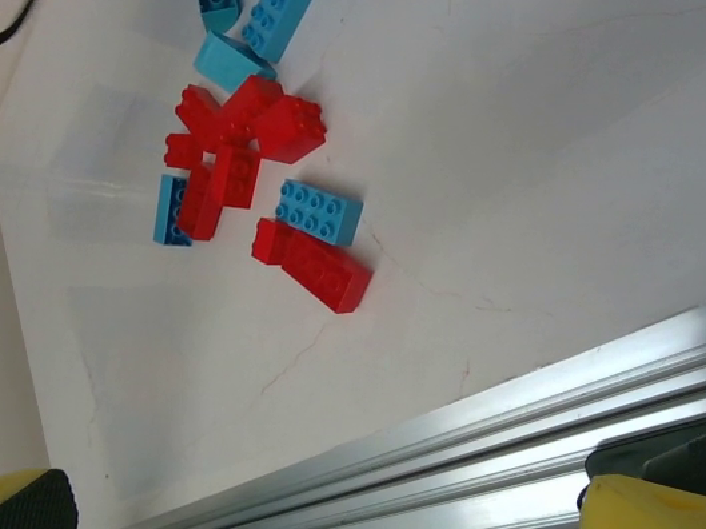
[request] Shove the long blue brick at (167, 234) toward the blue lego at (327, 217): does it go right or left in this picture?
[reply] right
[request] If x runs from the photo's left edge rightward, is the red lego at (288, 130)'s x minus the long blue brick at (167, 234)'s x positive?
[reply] yes
